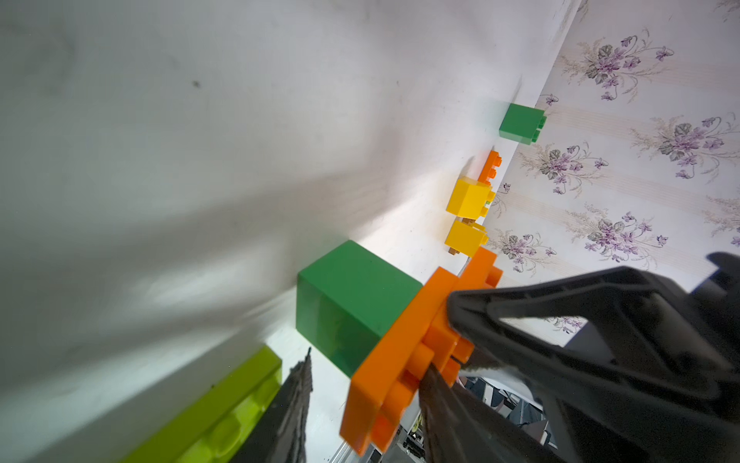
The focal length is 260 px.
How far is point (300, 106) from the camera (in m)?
0.07
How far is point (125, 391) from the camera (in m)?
0.06
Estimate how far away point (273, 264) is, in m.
0.09
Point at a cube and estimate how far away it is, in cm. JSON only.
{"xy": [352, 300], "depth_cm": 9.7}
